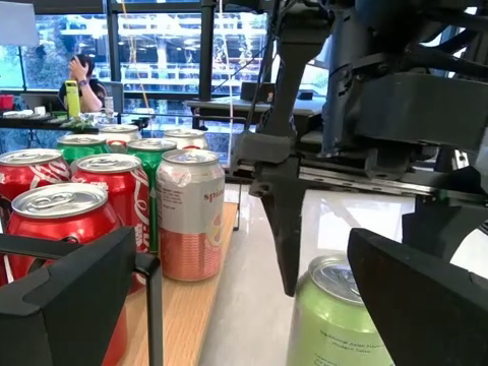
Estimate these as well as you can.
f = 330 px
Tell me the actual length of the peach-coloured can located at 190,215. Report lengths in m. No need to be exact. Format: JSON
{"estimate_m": 0.13}
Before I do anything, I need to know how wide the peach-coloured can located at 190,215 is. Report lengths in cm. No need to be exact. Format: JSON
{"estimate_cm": 6}
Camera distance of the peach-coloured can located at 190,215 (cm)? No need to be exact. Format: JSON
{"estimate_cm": 31}
